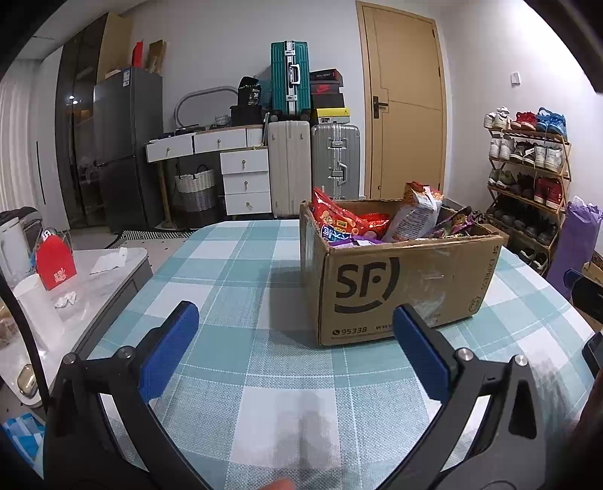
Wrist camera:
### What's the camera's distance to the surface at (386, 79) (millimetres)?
1755 millimetres

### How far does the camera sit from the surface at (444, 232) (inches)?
8.9 inches

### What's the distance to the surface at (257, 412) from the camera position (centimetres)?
14.4 centimetres

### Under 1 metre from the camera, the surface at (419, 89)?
No

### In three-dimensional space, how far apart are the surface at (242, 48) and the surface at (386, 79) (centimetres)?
140.7 centimetres

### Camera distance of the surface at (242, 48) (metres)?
1.591 metres

